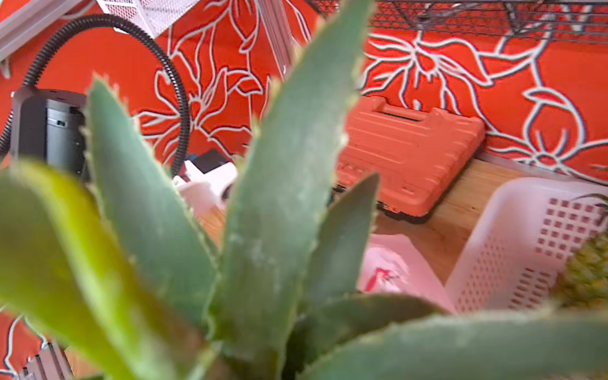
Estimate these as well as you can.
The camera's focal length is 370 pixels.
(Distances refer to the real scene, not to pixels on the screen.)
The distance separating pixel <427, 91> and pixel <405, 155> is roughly 12.9 centimetres.
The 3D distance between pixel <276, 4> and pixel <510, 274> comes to 62.3 centimetres.
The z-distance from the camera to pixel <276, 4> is 78.7 centimetres.
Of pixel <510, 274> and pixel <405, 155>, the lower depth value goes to pixel <510, 274>.
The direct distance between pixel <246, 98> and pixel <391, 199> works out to 41.7 centimetres.
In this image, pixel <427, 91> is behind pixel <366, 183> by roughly 58.4 centimetres.
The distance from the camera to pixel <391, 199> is 58.8 centimetres.
